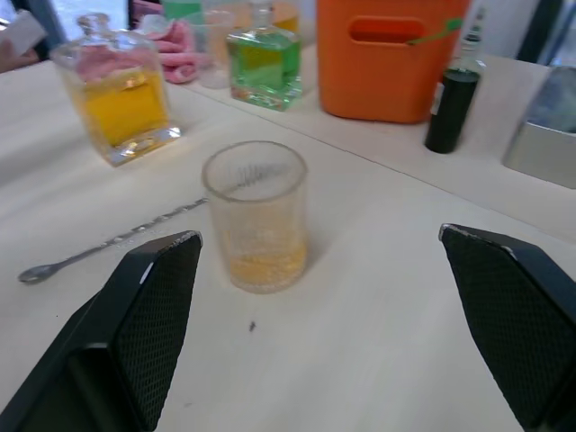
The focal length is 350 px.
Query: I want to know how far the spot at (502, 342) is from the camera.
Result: 7 centimeters
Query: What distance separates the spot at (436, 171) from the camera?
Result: 37 centimeters
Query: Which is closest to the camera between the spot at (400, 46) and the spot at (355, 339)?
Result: the spot at (355, 339)
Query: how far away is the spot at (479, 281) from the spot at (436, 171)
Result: 31 centimeters
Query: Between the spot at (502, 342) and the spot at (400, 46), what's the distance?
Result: 36 centimeters
